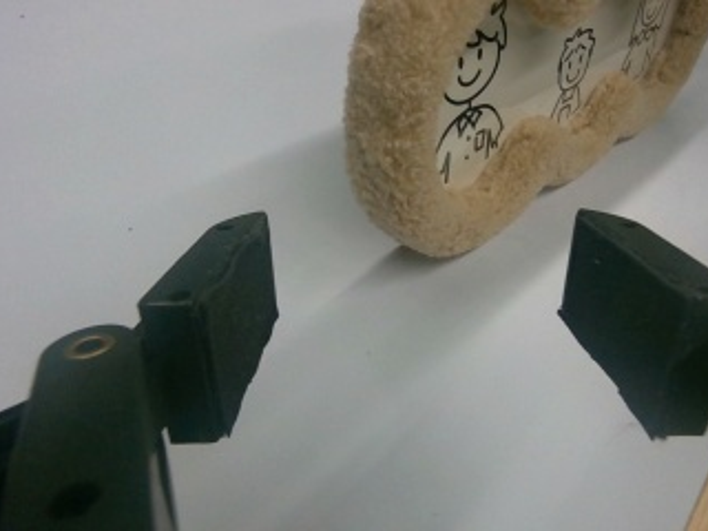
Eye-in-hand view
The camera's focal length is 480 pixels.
Prompt: Depth of the point at (538, 220) from the viewer, in inches? A rough figure will do.
Response: Looking through the camera, the point at (538, 220) is about 9 in away.

Prompt: What's the range from the camera to the point at (532, 494), in inches? A rough figure will do.
Response: The z-distance from the camera to the point at (532, 494) is 6 in.

Prompt: Which of the point at (32, 308) and the point at (591, 111) is at the greater distance from the camera?
Response: Depth comparison of the point at (32, 308) and the point at (591, 111): the farther is the point at (591, 111).

Prompt: How much farther into the scene does the point at (485, 25) lie than the point at (162, 341), in inches? A rough figure will do.
Response: The camera's distance to the point at (485, 25) is greater than its distance to the point at (162, 341) by 4 in.

Prompt: How far would I have to move to get from the point at (162, 341) to the point at (591, 111) in a straight line, in inches? A rough figure will do.
Response: Straight-line distance, the point at (162, 341) to the point at (591, 111): 10 in.

Prompt: How far is the point at (306, 332) from where the picture was taken, in inches? A rough figure will do.
Response: The range from the camera to the point at (306, 332) is 7 in.

